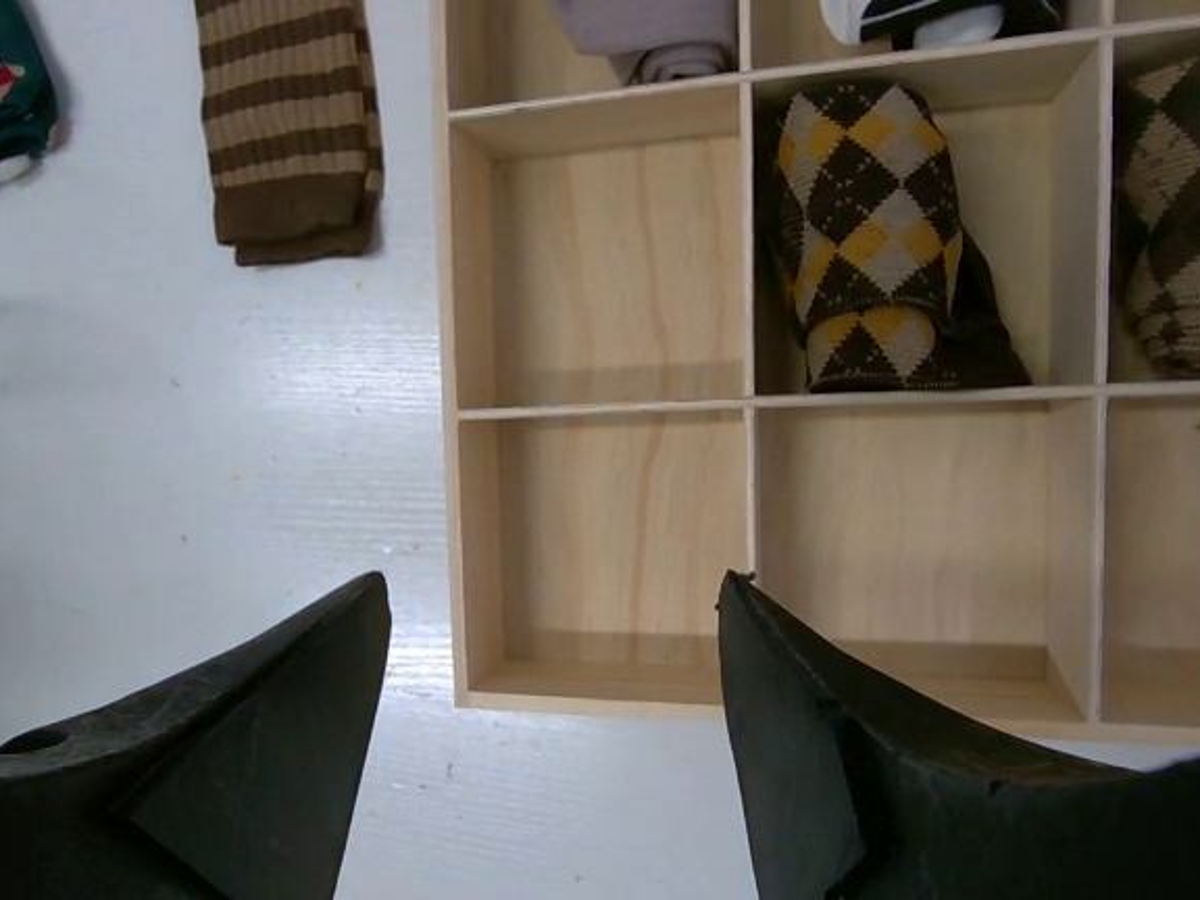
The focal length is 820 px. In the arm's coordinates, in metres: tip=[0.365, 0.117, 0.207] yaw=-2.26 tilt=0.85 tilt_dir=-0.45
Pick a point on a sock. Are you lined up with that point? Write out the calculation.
Sock: at (286, 63)
Spot straight below the gripper: (692, 515)
Error right in the picture ≈ -0.178 m
Error up in the picture ≈ 0.195 m
Picture right, in the arm's axes = (cos(yaw), sin(yaw)) = (cos(-2.26), sin(-2.26)) = (-0.636, -0.772)
Picture up, in the arm's axes = (-sin(yaw), cos(yaw)) = (0.772, -0.636)
Move = error right × picture right + error up × picture up = -0.178 × (-0.636, -0.772) + 0.195 × (0.772, -0.636) = (0.264, 0.013) m
New position = tip + move = (0.365, 0.117) + (0.264, 0.013) = (0.629, 0.130) m
Distance to move = √(0.264² + 0.013²) = 0.264 m
Lined up (within 0.02 m)? 0.264 ≥ 0.02, so no
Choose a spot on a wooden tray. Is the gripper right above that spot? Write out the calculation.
Wooden tray: at (1017, 546)
Spot straight below the gripper: (692, 515)
Error right in the picture ≈ 0.121 m
Error up in the picture ≈ -0.009 m
Picture right, in the arm's axes = (cos(yaw), sin(yaw)) = (cos(-2.26), sin(-2.26)) = (-0.636, -0.772)
Picture up, in the arm's axes = (-sin(yaw), cos(yaw)) = (0.772, -0.636)
Move = error right × picture right + error up × picture up = 0.121 × (-0.636, -0.772) + (-0.009) × (0.772, -0.636) = (-0.084, -0.088) m
New position = tip + move = (0.365, 0.117) + (-0.084, -0.088) = (0.281, 0.029) m
Distance to move = √((-0.084)² + (-0.088)²) = 0.122 m
Lined up (within 0.02 m)? 0.122 ≥ 0.02, so no
